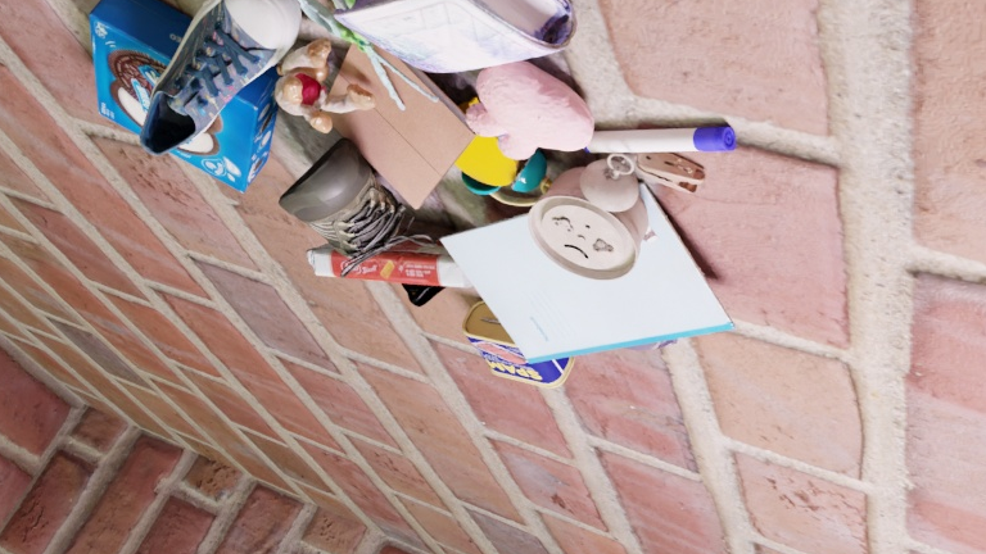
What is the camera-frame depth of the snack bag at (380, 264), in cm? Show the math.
Edges: (306, 258), (460, 267)
Actual size parallel to the image plane: about 17.5 cm
Apparent size = sqrt((460 - 306)^2 + (267 - 258)^2) = 154 px
Focal length: about 1180 px
Distance from the camera = focal length * actual size / apparent size = 1180 * 17.5 / 154 = 134.1 cm
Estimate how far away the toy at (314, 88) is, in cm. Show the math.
Edges: (312, 40), (365, 111)
Actual size parallel to the image plane: about 8.4 cm
Apparent size = sqrt((365 - 312)^2 + (111 - 40)^2) = 89 px
Distance from the camera = focal length * actual size / apparent size = 1180 * 8.4 / 89 = 111.4 cm
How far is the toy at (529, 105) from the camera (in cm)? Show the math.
Edges: (466, 117), (593, 117)
Actual size parallel to the image plane: about 10.6 cm
Apparent size = 593 - 466 = 127 px
Distance from the camera = focal length * actual size / apparent size = 1180 * 10.6 / 127 = 98.5 cm
